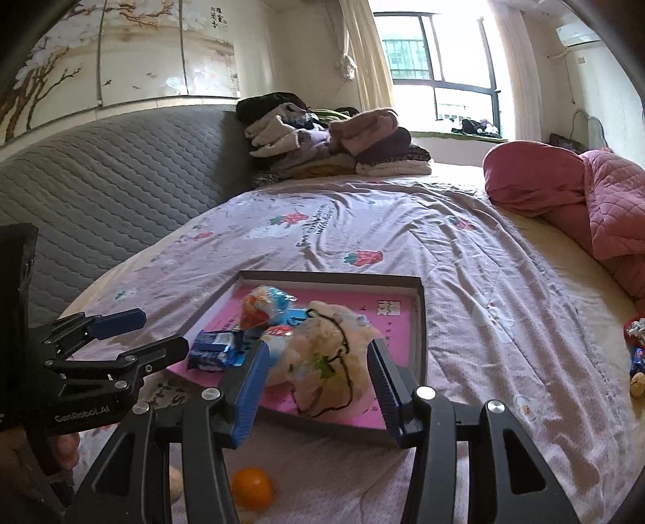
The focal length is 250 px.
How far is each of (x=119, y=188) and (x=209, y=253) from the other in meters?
0.520

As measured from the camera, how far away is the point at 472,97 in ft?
7.022

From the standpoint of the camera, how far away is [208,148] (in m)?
1.034

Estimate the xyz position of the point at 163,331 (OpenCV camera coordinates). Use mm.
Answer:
(-259, 82, 345)

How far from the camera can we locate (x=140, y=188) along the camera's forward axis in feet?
2.327

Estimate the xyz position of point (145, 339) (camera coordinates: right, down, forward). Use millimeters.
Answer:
(-292, 96, 330)

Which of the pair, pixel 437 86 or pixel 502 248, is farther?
pixel 437 86

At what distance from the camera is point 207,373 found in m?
0.264

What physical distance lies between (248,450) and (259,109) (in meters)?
1.595

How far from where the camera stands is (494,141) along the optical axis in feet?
6.297

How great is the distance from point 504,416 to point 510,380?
19.3cm

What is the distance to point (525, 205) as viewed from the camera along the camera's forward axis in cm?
51.9

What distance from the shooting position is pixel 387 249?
0.469m

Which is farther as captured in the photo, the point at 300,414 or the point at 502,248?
the point at 502,248

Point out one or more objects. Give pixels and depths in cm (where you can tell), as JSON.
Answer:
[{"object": "orange", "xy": [252, 487], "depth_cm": 12.9}, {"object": "bag", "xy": [326, 358], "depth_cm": 19.9}, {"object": "headboard", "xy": [113, 177]}]

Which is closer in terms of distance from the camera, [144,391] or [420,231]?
[144,391]

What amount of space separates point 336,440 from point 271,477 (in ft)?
0.219

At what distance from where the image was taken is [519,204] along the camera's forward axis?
537 mm
